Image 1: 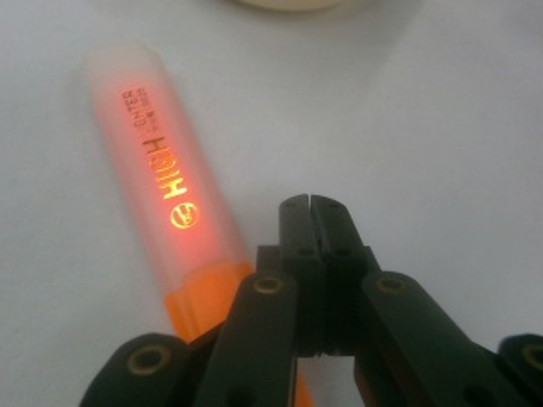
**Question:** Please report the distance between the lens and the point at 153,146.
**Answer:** From the viewpoint of this photo, the point at 153,146 is 10.7 cm away.

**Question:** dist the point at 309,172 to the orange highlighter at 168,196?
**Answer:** Measured point to point, the point at 309,172 and the orange highlighter at 168,196 are 5.0 cm apart.

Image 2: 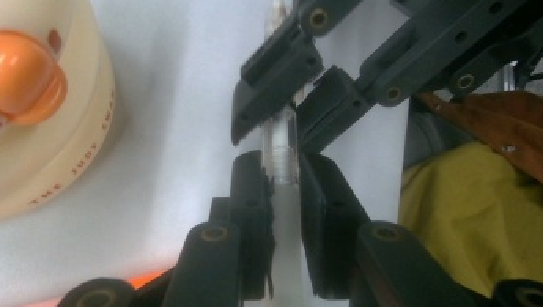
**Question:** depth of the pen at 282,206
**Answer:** The pen at 282,206 sits 8.9 cm from the camera.

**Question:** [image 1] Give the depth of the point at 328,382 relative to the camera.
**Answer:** The point at 328,382 sits 10.3 cm from the camera.

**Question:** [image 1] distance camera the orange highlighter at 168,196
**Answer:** From where the picture was taken, the orange highlighter at 168,196 is about 10.2 cm away.

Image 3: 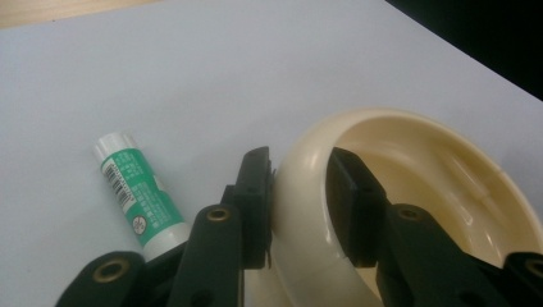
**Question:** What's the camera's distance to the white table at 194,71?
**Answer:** Seen from the camera, the white table at 194,71 lies at a depth of 24.6 cm.

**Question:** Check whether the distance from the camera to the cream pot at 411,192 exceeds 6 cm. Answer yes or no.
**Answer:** yes

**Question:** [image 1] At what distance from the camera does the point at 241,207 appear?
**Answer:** In camera coordinates, the point at 241,207 has a depth of 11.8 cm.

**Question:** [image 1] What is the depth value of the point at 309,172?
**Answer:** The distance from the camera to the point at 309,172 comes out to 12.8 cm.

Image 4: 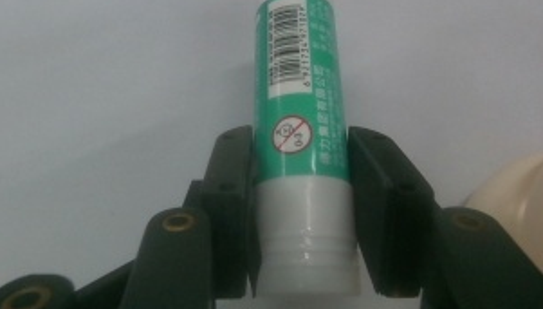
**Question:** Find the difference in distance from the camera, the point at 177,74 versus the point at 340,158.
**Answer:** Seen from the camera, the point at 177,74 lies further off than the point at 340,158 by about 6.5 cm.

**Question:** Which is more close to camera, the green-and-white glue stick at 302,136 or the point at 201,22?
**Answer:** Comparing the green-and-white glue stick at 302,136 and the point at 201,22, the smaller distance from the camera belongs to the green-and-white glue stick at 302,136.

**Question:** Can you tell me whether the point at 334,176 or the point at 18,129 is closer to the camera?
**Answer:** Comparing the point at 334,176 with the point at 18,129, the nearer to the camera is the point at 334,176.

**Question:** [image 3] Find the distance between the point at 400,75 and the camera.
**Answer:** In camera coordinates, the point at 400,75 has a depth of 31.6 cm.

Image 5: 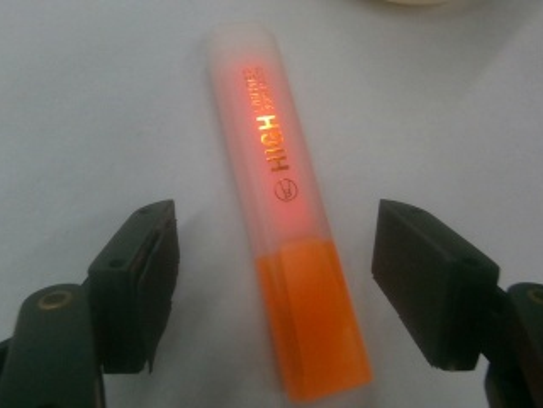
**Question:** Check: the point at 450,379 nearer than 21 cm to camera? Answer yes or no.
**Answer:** yes

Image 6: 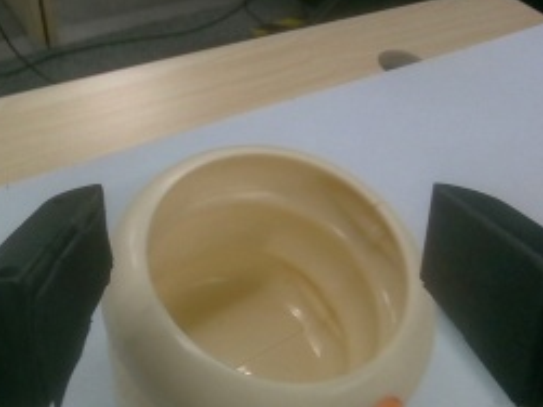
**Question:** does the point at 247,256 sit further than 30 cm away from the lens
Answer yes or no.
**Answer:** no

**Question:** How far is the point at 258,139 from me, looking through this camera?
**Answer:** The range from the camera to the point at 258,139 is 31.1 cm.

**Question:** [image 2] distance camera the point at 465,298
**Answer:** The point at 465,298 sits 5.5 cm from the camera.

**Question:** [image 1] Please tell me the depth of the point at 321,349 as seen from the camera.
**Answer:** Relative to the camera, the point at 321,349 sits at a depth of 7.4 cm.

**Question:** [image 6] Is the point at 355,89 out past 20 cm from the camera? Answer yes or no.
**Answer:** yes

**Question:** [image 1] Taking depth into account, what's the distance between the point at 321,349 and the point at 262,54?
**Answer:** The point at 321,349 and the point at 262,54 sit about 11.4 cm from each other.

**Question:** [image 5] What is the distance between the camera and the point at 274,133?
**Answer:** Looking through the camera, the point at 274,133 is about 11.6 cm away.

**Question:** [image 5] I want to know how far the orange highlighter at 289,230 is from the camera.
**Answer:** The camera is separated from the orange highlighter at 289,230 by 10.8 cm.

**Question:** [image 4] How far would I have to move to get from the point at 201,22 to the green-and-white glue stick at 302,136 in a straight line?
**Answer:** distance from the point at 201,22 to the green-and-white glue stick at 302,136 is roughly 9.8 cm

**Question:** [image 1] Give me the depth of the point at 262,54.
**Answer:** The image puts the point at 262,54 at a depth of 14.5 cm.

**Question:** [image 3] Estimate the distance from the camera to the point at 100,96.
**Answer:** Looking through the camera, the point at 100,96 is about 20.8 cm away.

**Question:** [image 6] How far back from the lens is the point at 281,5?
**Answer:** Seen from the camera, the point at 281,5 lies at a depth of 177.0 cm.

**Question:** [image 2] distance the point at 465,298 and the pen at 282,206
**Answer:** The distance separating the point at 465,298 and the pen at 282,206 is roughly 4.5 cm.

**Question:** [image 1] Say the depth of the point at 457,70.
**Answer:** The estimated depth of the point at 457,70 from the camera is 16.4 cm.

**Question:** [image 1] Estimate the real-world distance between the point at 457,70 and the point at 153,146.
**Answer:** The distance of the point at 457,70 from the point at 153,146 is about 13.7 cm.

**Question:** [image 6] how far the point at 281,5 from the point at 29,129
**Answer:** Measured in 3D, the distance from the point at 281,5 to the point at 29,129 is 163.9 cm.

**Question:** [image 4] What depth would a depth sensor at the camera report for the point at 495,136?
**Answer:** The estimated depth of the point at 495,136 from the camera is 16.2 cm.

